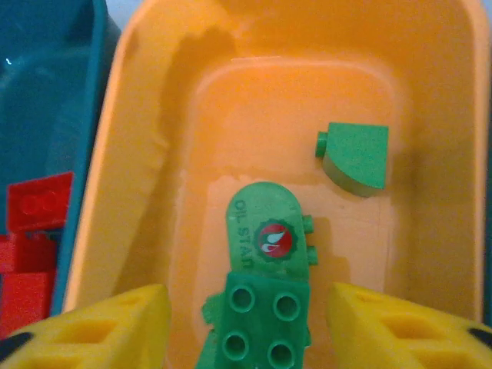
Going by the picture, should the teal bin at (57, 42) be shifted left or right to make it less off-centre? -> right
Hit the teal bin at (57, 42) sideways toward the nearest side edge of the frame. Which way is that, right or left? -> left
